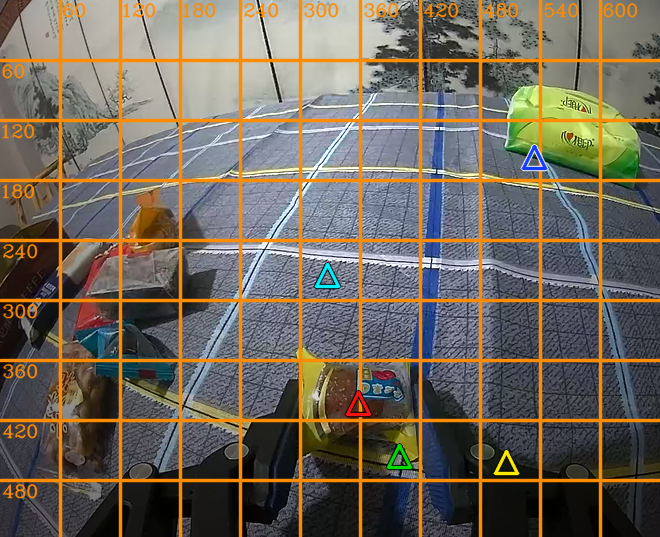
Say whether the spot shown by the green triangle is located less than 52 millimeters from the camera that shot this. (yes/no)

no

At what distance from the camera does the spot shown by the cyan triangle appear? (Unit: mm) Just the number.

183

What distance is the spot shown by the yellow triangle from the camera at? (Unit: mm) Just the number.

61

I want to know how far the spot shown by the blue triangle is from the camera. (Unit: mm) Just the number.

251

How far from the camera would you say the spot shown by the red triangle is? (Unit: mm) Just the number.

98

